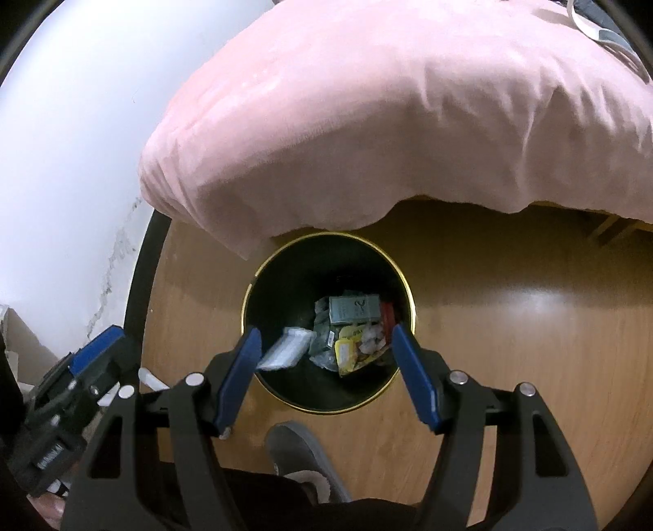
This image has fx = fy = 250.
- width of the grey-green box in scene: 2.4 in
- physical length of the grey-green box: 4.0 in
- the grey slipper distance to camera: 17.6 in
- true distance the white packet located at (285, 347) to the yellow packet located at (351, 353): 5.4 in
